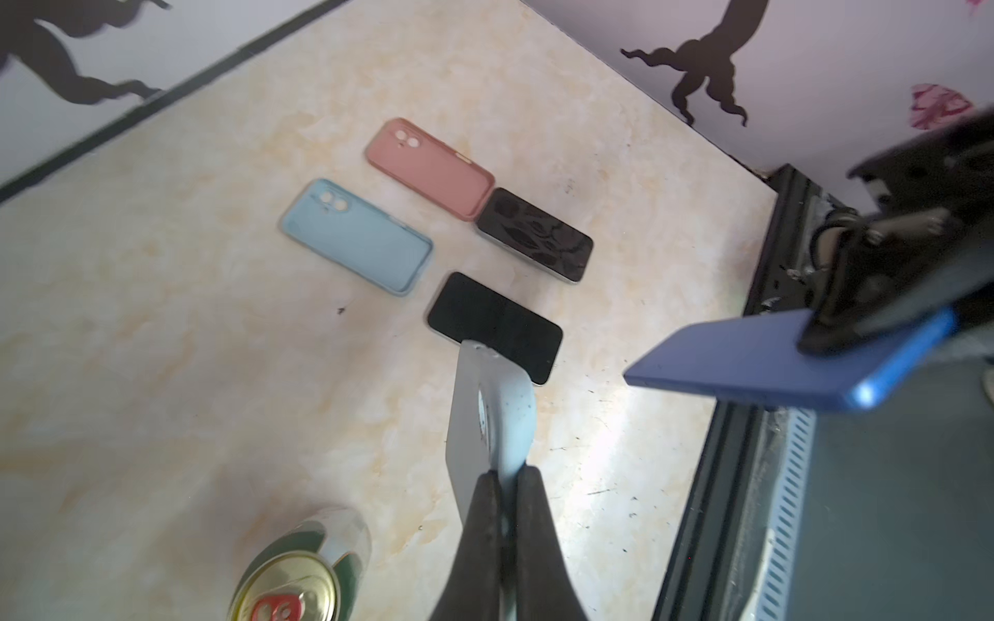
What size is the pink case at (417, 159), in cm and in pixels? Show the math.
Physical size ≈ 15.7 cm
Opposite edges: (377, 134), (485, 202)
Apparent size = √((485 − 377)² + (202 − 134)²) = 128 px
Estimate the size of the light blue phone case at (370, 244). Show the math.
Physical size ≈ 15.3 cm
Opposite edges: (297, 201), (420, 273)
Apparent size = √((420 − 297)² + (273 − 201)²) = 143 px
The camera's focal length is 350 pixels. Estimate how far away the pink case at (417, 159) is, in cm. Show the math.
Depth = focal length × physical size / apparent size = 350 × 15.7 / 128 = 42.9 cm
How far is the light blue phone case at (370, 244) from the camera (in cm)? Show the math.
Depth = focal length × physical size / apparent size = 350 × 15.3 / 143 = 37.4 cm
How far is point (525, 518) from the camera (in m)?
0.07
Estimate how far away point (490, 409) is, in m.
0.10
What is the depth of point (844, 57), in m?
0.49
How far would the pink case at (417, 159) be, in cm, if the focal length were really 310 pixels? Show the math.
Depth = focal length × physical size / apparent size = 310 × 15.7 / 128 = 38.0 cm
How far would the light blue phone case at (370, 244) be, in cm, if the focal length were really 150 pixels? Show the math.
Depth = focal length × physical size / apparent size = 150 × 15.3 / 143 = 16.0 cm
